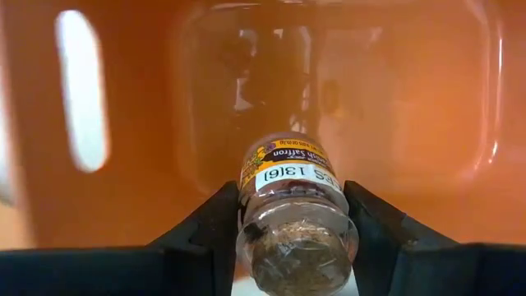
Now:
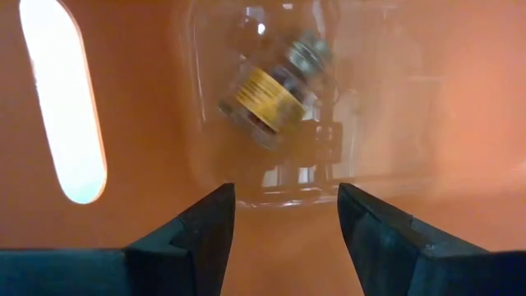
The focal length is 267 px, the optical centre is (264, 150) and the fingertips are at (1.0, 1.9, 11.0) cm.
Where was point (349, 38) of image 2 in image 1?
[333, 62]
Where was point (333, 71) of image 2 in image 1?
[317, 89]
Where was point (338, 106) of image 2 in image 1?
[322, 123]
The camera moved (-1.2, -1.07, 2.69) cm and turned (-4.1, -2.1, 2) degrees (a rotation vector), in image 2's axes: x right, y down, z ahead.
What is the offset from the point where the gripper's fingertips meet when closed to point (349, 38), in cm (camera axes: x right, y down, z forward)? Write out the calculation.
Same point in image 1: (333, 62)
Lens distortion: small
Corrected for the turn = (333, 62) rotated by (4.1, 2.1, -2) degrees = (342, 37)
Disparity in x = 342 - 349 = -7 px, too small to triangulate
Depth by eye ~ 16.1 cm
Right of the camera = (x - centre x) * depth / focal length = (349 - 264) * 16.1 / 267 = 5.1 cm
Down from the camera = (y - centre y) * depth / focal length = (38 - 150) * 16.1 / 267 = -6.8 cm
Offset = (right, down, depth) - fingertips = (5.1, -6.8, 16.1) - (1.0, 1.9, 11.0) = (4.1, -8.7, 5.1) cm
Would the fingertips close on that exact spot? no
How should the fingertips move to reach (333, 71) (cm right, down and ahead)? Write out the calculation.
Same point in image 1: (317, 89)
Lens distortion: small
Corrected for the turn = (317, 89) rotated by (4.1, 2.1, -2) degrees = (326, 66)
Disparity in x = 326 - 333 = -7 px, too small to triangulate
Depth by eye ~ 16.4 cm
Right of the camera = (x - centre x) * depth / focal length = (333 - 264) * 16.4 / 267 = 4.2 cm
Down from the camera = (y - centre y) * depth / focal length = (71 - 150) * 16.4 / 267 = -4.9 cm
Offset = (right, down, depth) - fingertips = (4.2, -4.9, 16.4) - (1.0, 1.9, 11.0) = (3.2, -6.8, 5.4) cm
Would the fingertips close on that exact spot? no
